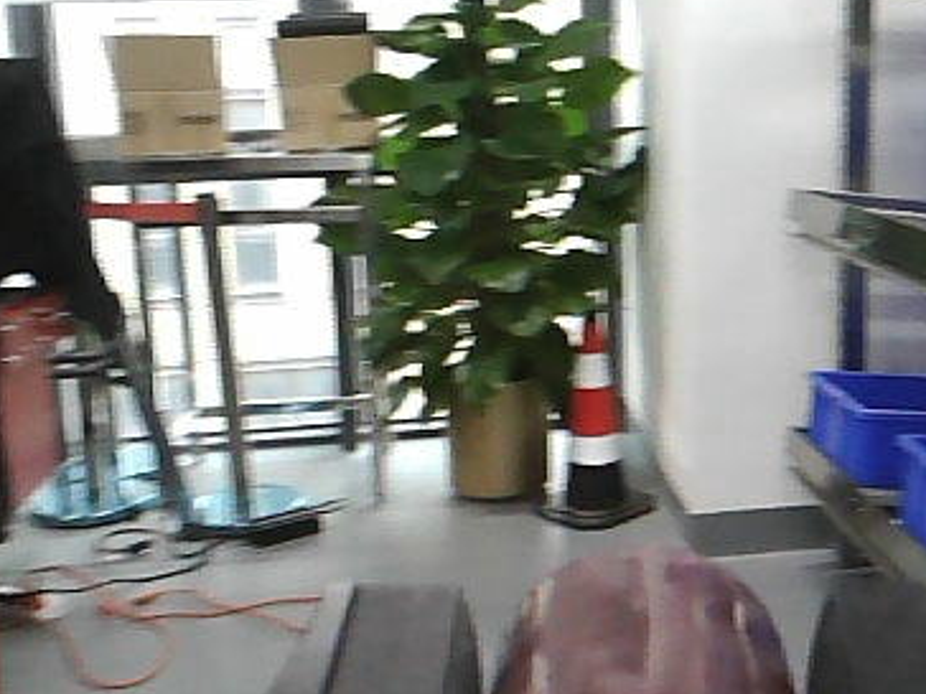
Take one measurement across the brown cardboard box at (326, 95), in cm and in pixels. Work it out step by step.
Physical size ≈ 28.1 cm
Edge pixels: (323, 35), (330, 147)
Size in pixels = √((330 − 323)² + (147 − 35)²) = 112 px
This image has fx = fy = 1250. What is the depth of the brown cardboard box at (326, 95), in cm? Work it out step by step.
Distance from the camera = focal length × physical size ÷ size in pixels = 1250 × 28.1 ÷ 112 = 313.6 cm
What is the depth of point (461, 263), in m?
3.106
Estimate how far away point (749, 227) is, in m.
2.784
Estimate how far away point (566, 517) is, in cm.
302.4
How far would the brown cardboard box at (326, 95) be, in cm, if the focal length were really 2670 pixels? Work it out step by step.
Distance from the camera = focal length × physical size ÷ size in pixels = 2670 × 28.1 ÷ 112 = 669.9 cm
